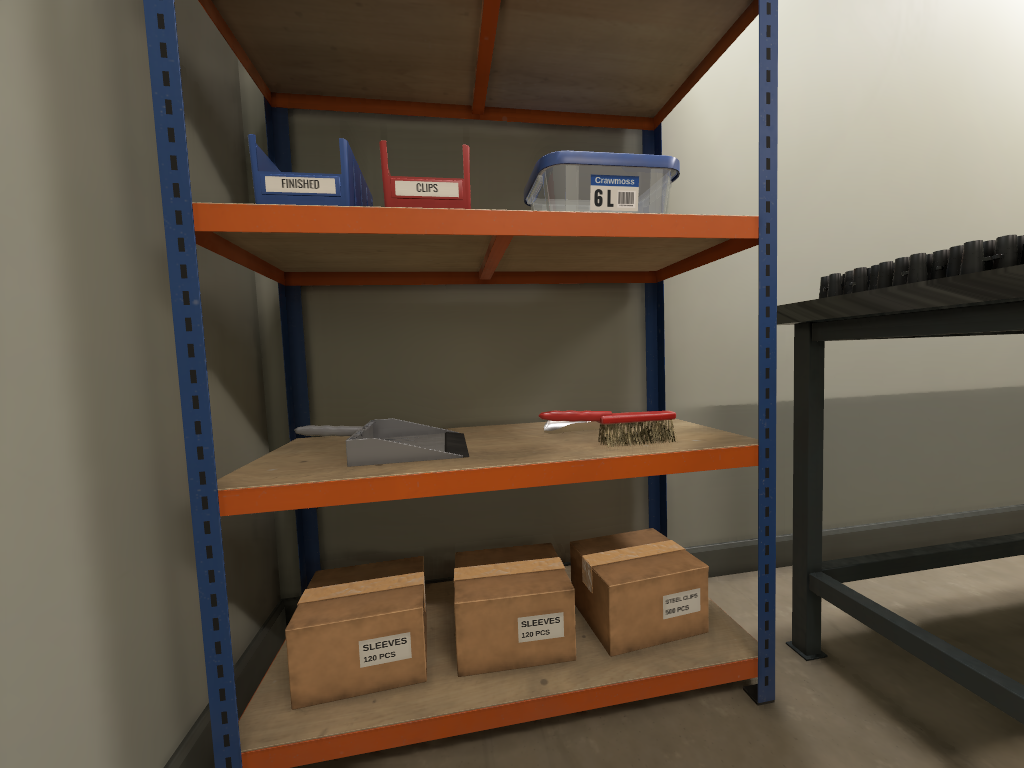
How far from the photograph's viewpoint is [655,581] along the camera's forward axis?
79.9 centimetres

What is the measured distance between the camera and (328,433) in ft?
2.594

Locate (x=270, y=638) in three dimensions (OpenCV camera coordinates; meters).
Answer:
(-0.574, 0.604, 0.931)

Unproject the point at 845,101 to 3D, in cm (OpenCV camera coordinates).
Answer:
(103.8, -88.0, 122.0)

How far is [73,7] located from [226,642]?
2.970 feet

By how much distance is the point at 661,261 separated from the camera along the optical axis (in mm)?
1011

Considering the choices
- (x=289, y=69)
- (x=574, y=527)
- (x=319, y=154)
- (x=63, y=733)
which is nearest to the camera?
(x=63, y=733)

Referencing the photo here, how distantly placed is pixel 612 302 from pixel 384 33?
0.797m

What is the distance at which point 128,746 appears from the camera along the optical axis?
54.0 cm

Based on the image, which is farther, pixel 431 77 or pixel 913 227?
pixel 913 227

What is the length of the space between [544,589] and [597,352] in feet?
2.101

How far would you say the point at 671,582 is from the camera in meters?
0.810

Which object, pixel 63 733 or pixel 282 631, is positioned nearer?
pixel 63 733

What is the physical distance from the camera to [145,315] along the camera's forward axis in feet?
2.000

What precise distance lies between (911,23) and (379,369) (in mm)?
1970

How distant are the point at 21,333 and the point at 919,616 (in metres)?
1.814

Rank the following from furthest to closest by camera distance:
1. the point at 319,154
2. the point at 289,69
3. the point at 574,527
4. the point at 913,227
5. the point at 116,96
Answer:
the point at 913,227, the point at 574,527, the point at 319,154, the point at 289,69, the point at 116,96

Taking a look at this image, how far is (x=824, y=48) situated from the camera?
119.8 centimetres

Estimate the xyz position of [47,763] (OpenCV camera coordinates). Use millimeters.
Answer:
(-515, 420, 434)

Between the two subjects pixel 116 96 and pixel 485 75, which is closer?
pixel 116 96

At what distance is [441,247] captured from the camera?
0.811 m

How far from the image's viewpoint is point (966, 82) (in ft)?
4.236

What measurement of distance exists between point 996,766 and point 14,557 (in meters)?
1.419
